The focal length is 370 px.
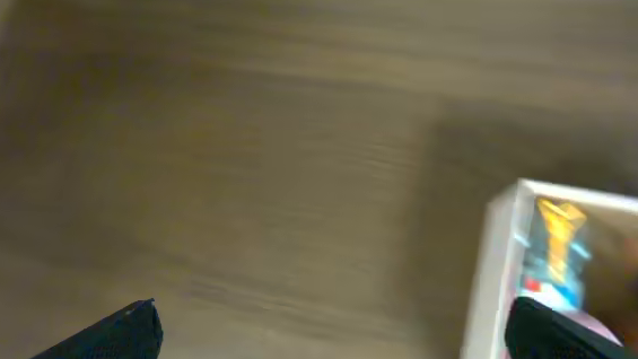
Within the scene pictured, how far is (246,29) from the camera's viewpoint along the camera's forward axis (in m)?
0.464

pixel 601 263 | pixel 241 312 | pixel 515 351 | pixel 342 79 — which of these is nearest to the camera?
pixel 515 351

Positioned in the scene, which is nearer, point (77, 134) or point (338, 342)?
point (338, 342)

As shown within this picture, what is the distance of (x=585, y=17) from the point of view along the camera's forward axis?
1.228 feet

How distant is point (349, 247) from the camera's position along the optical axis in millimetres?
374

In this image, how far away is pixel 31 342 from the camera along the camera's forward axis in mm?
429

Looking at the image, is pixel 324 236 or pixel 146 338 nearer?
pixel 146 338

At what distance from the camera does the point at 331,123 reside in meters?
0.410

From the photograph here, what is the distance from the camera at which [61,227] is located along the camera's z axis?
45.6 centimetres

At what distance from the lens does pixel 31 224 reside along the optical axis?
0.467 m

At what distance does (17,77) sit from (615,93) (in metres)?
0.739

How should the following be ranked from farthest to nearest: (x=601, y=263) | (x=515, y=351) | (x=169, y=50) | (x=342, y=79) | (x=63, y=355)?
(x=169, y=50) → (x=342, y=79) → (x=601, y=263) → (x=515, y=351) → (x=63, y=355)

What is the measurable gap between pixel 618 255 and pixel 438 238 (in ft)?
0.520

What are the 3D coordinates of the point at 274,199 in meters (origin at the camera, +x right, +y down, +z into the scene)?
(-0.048, 0.022, 0.404)

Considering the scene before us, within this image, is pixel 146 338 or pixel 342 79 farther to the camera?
pixel 342 79

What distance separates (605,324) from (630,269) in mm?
55

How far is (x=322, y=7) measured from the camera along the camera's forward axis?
0.447m

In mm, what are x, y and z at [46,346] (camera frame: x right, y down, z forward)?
(-310, 190, 424)

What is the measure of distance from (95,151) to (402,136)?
0.379m

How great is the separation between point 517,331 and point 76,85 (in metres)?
0.582

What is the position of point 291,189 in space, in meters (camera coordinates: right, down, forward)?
(-0.029, 0.011, 0.403)

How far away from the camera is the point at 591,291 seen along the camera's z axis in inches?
12.33

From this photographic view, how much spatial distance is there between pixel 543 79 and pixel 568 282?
0.216 m
